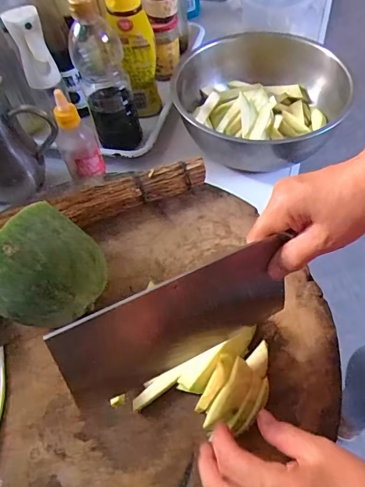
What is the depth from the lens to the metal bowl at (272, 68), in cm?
68.5
